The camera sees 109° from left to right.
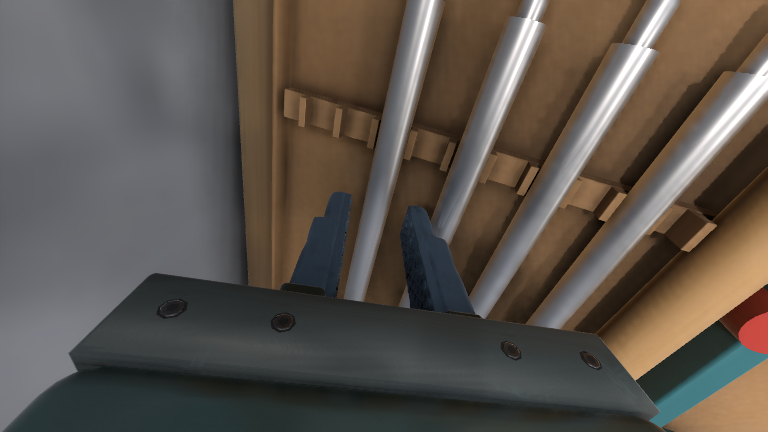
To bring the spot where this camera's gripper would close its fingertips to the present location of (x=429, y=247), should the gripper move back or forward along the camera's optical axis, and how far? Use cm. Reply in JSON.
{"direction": "back", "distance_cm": 3.7}

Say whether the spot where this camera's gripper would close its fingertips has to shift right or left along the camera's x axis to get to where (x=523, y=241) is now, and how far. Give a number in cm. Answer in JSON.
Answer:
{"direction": "right", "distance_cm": 7.9}

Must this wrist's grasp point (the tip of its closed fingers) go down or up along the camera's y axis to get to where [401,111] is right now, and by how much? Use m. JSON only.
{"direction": "up", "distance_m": 0.050}

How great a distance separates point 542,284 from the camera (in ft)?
0.623

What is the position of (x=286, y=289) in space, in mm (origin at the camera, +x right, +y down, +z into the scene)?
(-26, 20, 75)

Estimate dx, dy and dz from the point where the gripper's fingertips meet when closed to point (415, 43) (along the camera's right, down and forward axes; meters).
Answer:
(0.017, -0.073, -0.034)

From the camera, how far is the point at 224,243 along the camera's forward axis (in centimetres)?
23.3

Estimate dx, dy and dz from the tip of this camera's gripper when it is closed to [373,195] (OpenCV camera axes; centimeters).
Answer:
(-0.2, -1.1, 0.6)

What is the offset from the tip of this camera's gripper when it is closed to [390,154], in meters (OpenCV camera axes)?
(0.007, -0.032, -0.008)

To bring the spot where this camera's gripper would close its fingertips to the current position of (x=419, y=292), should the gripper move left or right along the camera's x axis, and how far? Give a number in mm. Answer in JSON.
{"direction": "right", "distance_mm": 17}

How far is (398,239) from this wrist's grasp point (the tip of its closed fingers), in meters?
0.055

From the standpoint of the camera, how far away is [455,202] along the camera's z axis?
0.148 meters

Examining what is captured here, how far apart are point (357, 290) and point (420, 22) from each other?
0.162m

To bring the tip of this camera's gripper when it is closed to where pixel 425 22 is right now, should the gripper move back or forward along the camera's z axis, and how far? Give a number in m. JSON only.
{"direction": "back", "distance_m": 0.038}

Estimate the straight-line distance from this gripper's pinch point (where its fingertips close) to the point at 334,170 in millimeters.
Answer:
56

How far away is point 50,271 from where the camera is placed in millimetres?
122

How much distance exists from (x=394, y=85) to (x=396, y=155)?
0.033 meters

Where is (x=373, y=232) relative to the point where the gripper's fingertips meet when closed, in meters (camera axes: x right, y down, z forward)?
(-0.003, 0.011, 0.019)

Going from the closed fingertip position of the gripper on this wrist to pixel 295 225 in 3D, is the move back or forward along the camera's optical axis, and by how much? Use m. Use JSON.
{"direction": "forward", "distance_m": 0.069}
